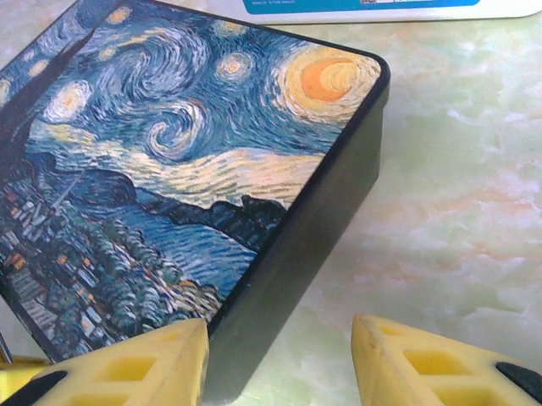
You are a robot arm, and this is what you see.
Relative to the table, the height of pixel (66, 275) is 3.3 inches.
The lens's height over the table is 7.6 inches.
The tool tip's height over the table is 3.8 inches.
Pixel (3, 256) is 3.3 inches above the table.
